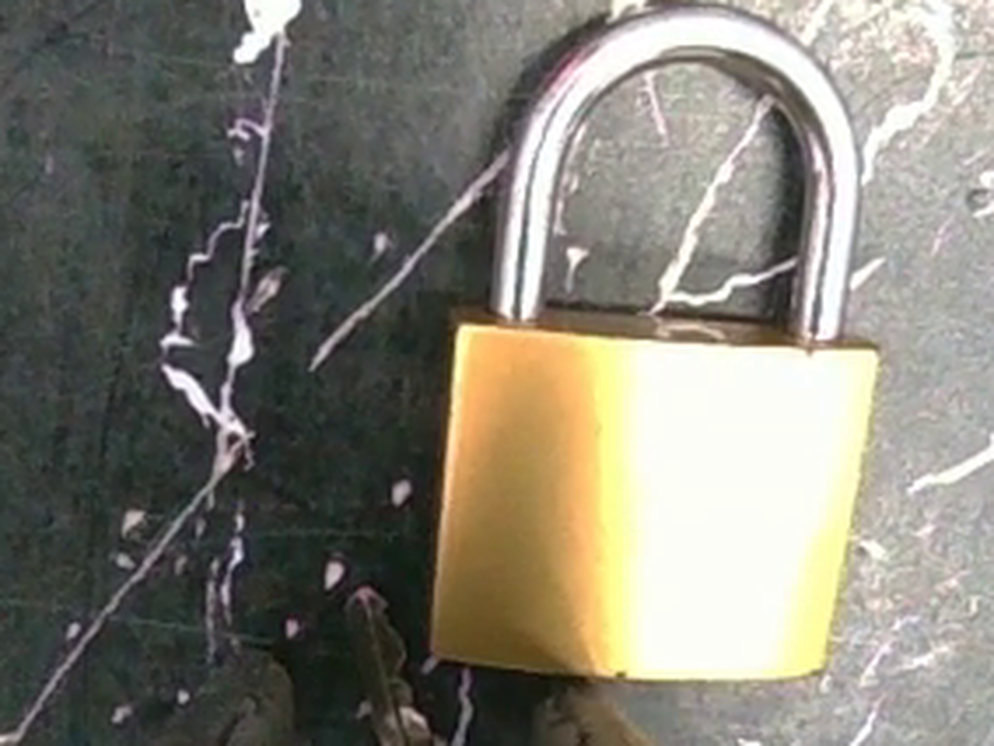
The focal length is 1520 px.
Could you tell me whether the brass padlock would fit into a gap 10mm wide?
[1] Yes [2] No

2

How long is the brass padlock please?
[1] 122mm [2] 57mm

2

